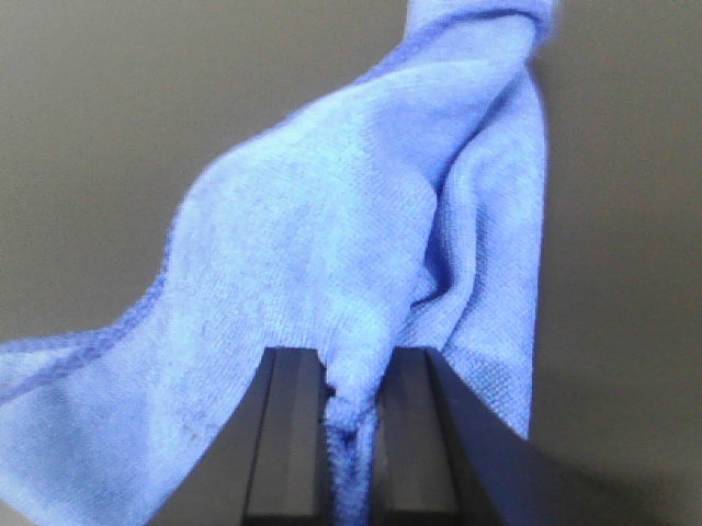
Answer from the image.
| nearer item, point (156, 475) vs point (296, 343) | Point (296, 343). |
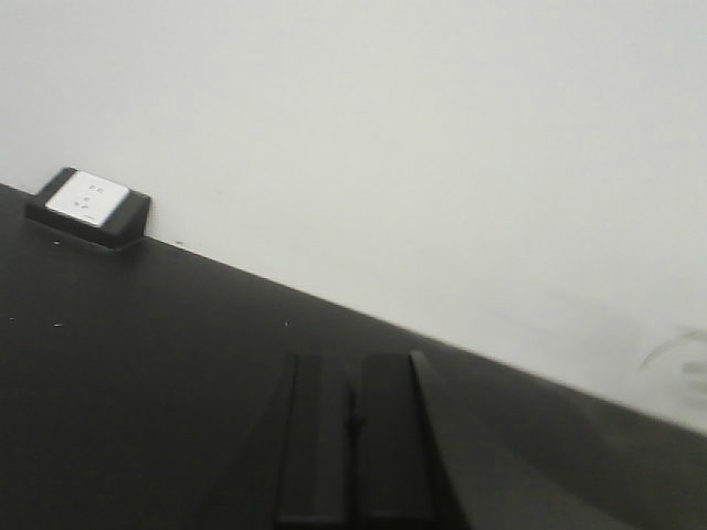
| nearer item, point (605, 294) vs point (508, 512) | Point (508, 512). |
